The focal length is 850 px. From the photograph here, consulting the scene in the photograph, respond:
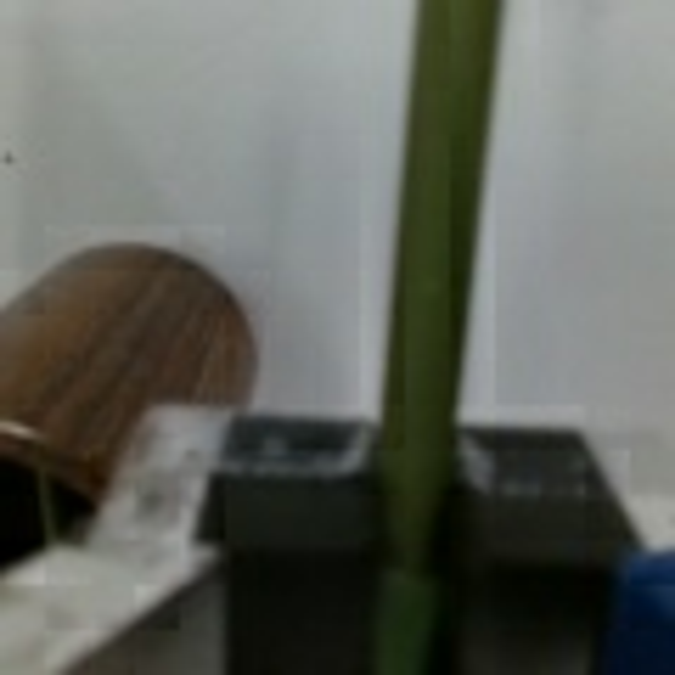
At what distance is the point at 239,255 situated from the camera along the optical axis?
30.9cm

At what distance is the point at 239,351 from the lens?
0.277 meters

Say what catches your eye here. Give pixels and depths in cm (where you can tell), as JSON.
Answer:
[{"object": "vase", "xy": [120, 351], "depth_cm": 21.4}, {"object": "stem", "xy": [430, 323]}]

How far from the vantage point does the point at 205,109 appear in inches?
11.44

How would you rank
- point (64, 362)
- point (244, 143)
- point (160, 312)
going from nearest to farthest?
point (64, 362), point (160, 312), point (244, 143)

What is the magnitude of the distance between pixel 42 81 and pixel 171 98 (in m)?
0.042

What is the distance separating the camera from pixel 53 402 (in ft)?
0.590

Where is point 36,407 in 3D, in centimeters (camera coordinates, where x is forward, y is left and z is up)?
(17.5, 6.7, -0.9)

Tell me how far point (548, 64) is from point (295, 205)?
97mm

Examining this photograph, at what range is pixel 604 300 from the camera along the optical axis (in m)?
0.314

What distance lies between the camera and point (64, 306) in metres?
0.233

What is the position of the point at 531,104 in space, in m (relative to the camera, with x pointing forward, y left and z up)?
(0.290, -0.056, 0.088)

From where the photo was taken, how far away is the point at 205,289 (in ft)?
0.935

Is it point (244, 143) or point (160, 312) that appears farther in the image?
point (244, 143)

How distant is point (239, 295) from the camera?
0.314 metres

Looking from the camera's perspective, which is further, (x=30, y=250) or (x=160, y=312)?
(x=30, y=250)

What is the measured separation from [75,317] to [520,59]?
0.547 feet

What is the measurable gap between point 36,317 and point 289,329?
0.111 meters
